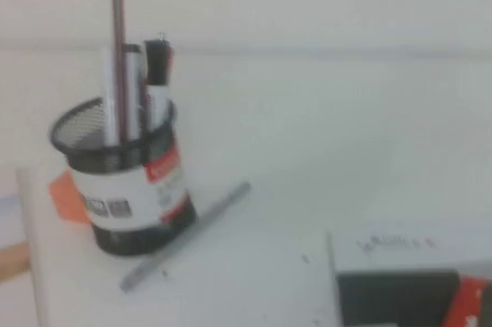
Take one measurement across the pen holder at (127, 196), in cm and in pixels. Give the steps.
True size ≈ 7.9 cm
Edge pixels: (75, 184), (180, 163)
Apparent size = √((180 - 75)² + (184 - 163)²) = 107 px
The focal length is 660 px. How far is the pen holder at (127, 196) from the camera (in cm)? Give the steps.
Distance = focal length · true size / apparent size = 660 · 7.9 / 107 = 48.7 cm
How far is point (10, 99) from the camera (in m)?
0.812
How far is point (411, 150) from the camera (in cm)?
58.6
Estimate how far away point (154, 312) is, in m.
0.457
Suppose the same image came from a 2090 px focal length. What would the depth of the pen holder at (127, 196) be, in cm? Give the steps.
Distance = focal length · true size / apparent size = 2090 · 7.9 / 107 = 154.3 cm
